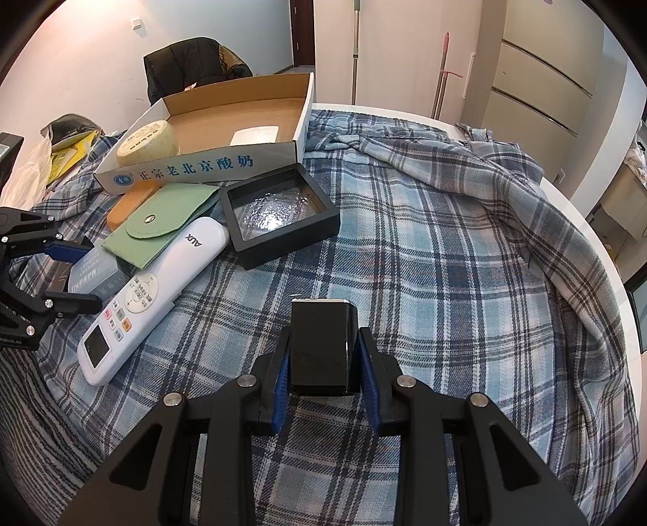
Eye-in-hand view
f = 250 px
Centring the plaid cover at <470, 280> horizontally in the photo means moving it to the left.
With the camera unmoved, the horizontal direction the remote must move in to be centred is right.
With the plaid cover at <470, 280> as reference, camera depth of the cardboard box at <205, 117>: farther.
